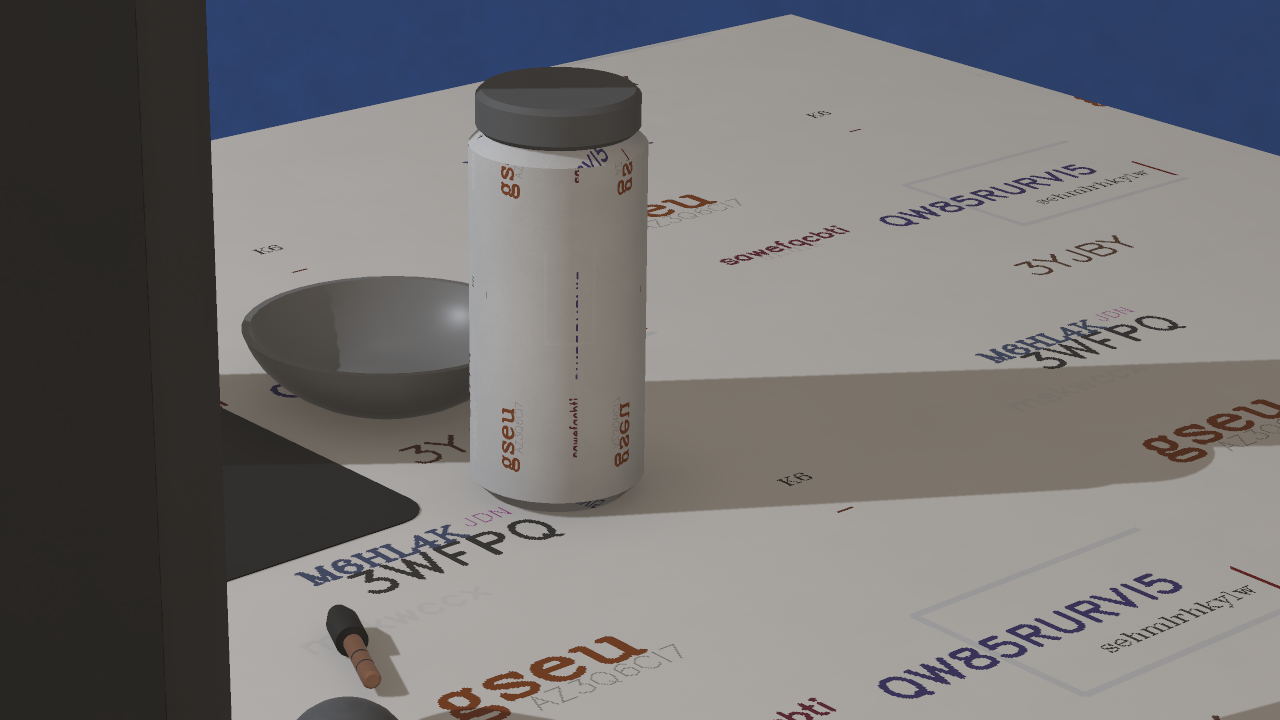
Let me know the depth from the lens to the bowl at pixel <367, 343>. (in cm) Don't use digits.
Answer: One hundred thirty-two centimetres
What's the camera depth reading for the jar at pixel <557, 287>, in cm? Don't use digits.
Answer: One hundred fourteen centimetres
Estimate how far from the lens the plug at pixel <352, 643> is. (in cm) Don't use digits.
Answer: One hundred six centimetres
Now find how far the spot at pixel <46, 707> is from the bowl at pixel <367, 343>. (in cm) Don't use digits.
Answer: Seventy-seven centimetres
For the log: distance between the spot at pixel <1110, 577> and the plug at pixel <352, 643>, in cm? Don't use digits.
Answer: Twenty-seven centimetres
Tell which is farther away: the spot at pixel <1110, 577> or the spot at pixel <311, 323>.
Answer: The spot at pixel <311, 323>
